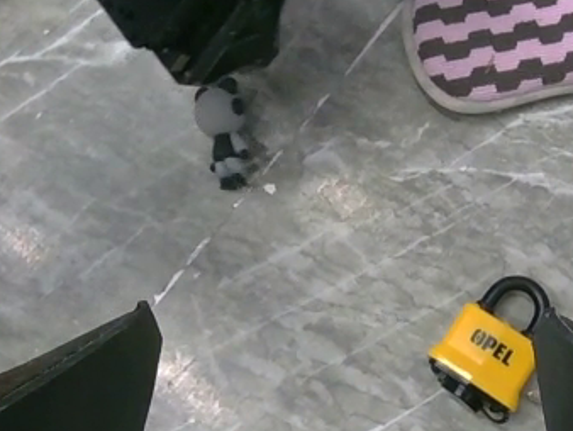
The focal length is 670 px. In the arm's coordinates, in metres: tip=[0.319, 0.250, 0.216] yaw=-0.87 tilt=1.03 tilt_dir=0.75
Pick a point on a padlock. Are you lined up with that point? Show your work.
Padlock: at (483, 360)
Going straight down, the gripper lands at: (393, 340)
Gap right in the image: about 0.044 m
Gap up in the image: about -0.010 m
Image right, in the arm's axes = (cos(yaw), sin(yaw)) = (cos(-0.87), sin(-0.87)) = (0.645, -0.764)
Image up, in the arm's axes = (-sin(yaw), cos(yaw)) = (0.764, 0.645)
Move = gap right * image right + gap up * image up = 0.044 * (0.645, -0.764) + (-0.010) * (0.764, 0.645) = (0.021, -0.040) m
Goal = tip + move = (0.319, 0.250) + (0.021, -0.040) = (0.340, 0.210) m
Distance to move = sqrt(0.021^2 + (-0.040)^2) = 0.045 m
Lined up (within 0.02 m)? 0.045 >= 0.02, so no
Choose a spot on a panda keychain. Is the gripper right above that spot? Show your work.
Panda keychain: at (221, 106)
Going straight down, the gripper lands at: (393, 340)
Gap right in the image: about -0.091 m
Gap up in the image: about 0.124 m
Image right, in the arm's axes = (cos(yaw), sin(yaw)) = (cos(-0.87), sin(-0.87)) = (0.645, -0.764)
Image up, in the arm's axes = (-sin(yaw), cos(yaw)) = (0.764, 0.645)
Move = gap right * image right + gap up * image up = -0.091 * (0.645, -0.764) + 0.124 * (0.764, 0.645) = (0.036, 0.150) m
Goal = tip + move = (0.319, 0.250) + (0.036, 0.150) = (0.355, 0.400) m
Distance to move = sqrt(0.036^2 + 0.150^2) = 0.154 m
Lined up (within 0.02 m)? 0.154 >= 0.02, so no
